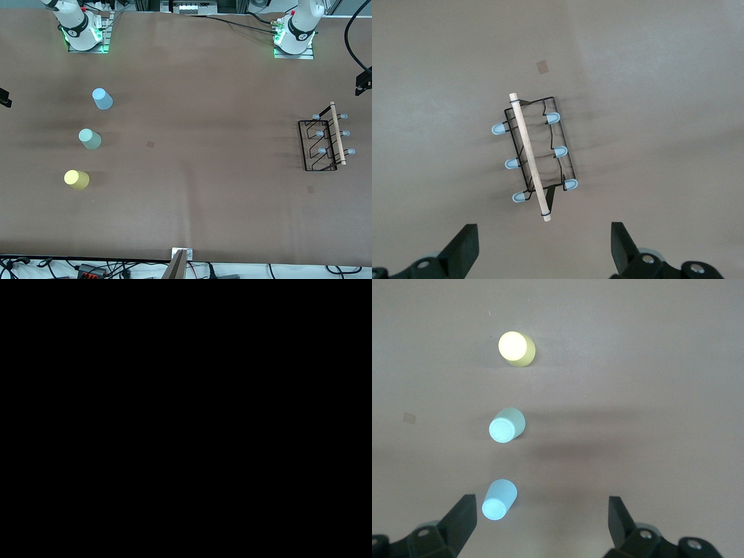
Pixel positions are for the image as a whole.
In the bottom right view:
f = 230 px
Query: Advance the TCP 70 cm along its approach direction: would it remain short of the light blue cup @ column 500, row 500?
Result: Nope.
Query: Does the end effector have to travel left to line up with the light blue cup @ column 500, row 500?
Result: Yep.
